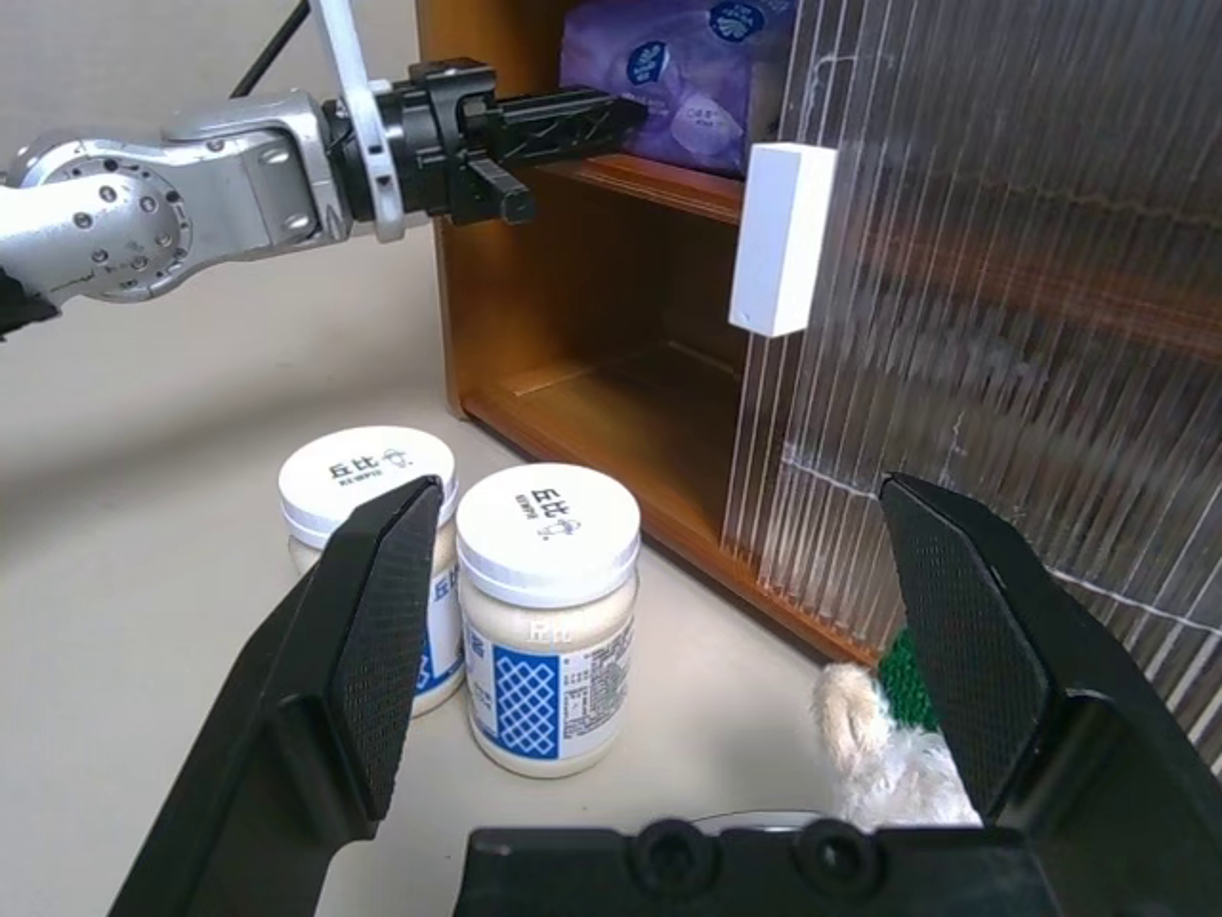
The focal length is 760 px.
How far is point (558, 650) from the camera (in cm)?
21.4
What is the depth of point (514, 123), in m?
0.29
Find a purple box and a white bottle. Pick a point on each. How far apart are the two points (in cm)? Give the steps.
Purple box: pixel (707, 62), depth ≈ 28.9 cm
White bottle: pixel (548, 533), depth ≈ 21.4 cm
Gap across the image ≈ 18.3 cm
Depth gap = 28.9 - 21.4 = 7.5 cm
Straight-line distance = √(gap across the image² + depth gap²) = √(18.3² + 7.5²) = 19.8 cm
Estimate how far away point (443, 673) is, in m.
0.26
